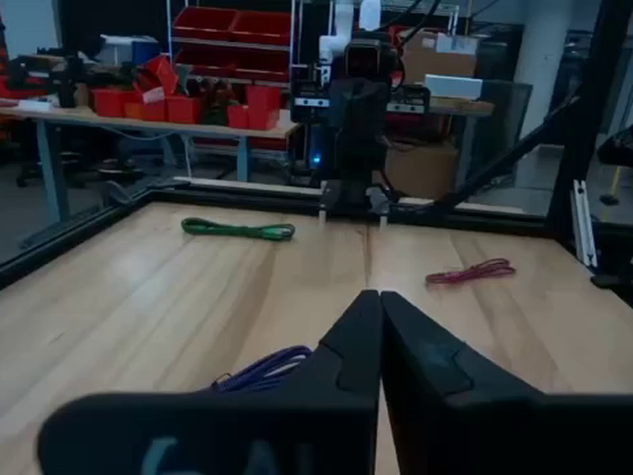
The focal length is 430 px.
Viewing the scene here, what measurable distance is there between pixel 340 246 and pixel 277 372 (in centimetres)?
31.7

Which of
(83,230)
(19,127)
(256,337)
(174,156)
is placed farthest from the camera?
(19,127)

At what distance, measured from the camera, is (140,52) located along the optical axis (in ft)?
13.57

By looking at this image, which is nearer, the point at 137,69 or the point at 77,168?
the point at 137,69

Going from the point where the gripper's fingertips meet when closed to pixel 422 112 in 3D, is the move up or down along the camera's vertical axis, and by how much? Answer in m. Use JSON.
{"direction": "up", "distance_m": 0.197}

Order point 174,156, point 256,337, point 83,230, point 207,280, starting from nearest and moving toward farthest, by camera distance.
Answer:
point 256,337 → point 207,280 → point 83,230 → point 174,156

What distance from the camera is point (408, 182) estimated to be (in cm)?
246.1

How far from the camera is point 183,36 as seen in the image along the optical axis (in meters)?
4.31

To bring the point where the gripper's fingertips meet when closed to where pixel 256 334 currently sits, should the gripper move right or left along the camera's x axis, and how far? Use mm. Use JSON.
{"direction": "left", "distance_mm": 76}

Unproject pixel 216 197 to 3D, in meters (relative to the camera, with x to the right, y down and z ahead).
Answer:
(-0.182, -0.074, 0.804)

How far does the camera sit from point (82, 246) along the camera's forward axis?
599 millimetres

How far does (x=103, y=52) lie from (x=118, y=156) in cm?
116.3

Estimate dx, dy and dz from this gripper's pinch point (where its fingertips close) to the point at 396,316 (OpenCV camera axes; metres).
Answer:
(-0.001, -0.004, -0.021)

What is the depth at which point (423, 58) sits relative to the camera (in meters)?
2.65

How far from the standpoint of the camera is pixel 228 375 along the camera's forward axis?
36.6 cm

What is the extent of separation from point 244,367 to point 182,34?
4.64 metres

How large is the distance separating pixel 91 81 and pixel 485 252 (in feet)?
8.44

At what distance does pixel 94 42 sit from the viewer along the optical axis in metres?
4.41

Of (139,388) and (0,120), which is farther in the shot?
(0,120)

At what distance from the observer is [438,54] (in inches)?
104.24

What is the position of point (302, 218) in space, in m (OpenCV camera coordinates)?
(-0.023, -0.034, 0.767)

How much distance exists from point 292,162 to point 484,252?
2858 millimetres

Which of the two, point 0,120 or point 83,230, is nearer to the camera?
point 83,230

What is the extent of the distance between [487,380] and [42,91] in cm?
302.9

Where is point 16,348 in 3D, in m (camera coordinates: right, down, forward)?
(-0.259, 0.097, 0.385)

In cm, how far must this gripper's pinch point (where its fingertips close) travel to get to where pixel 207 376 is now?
29.3

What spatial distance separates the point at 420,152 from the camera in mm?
2408
